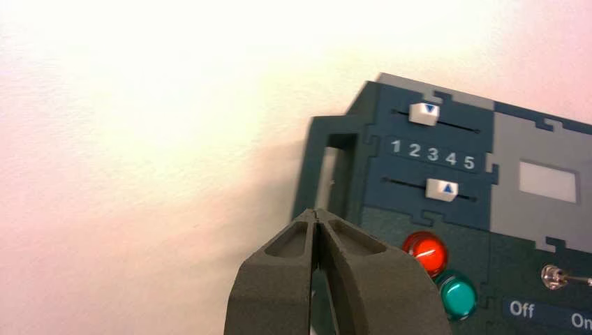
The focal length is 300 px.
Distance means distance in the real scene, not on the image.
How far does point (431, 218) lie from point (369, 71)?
19.2cm

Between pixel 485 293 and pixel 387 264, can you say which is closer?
pixel 387 264

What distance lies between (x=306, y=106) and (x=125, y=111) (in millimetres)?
183

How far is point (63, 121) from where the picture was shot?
0.290 metres

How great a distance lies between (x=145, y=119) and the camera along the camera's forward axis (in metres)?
0.300

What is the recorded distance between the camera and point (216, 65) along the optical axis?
32.2 centimetres

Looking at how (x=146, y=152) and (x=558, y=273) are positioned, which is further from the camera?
(x=146, y=152)

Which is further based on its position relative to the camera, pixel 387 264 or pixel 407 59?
pixel 407 59

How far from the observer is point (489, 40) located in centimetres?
37.3

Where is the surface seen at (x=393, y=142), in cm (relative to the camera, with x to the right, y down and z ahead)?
(7.5, -2.0, 23.0)

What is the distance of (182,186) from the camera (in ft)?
0.947

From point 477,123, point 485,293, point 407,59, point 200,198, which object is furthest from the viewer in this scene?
point 407,59

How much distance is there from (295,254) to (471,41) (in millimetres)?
398

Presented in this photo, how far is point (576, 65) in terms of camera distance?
1.243 ft

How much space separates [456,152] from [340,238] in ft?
0.574

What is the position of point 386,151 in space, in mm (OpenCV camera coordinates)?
(69, -13, 228)

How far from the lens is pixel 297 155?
0.310 metres

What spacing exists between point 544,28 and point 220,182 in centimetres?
45.0

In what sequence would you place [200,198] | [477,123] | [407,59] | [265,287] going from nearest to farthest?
[265,287] → [477,123] → [200,198] → [407,59]

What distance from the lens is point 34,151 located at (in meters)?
0.280

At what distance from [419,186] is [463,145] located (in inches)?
2.06

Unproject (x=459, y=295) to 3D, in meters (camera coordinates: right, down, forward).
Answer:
(0.110, 0.085, 0.200)

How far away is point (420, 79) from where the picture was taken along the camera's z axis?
1.143 ft
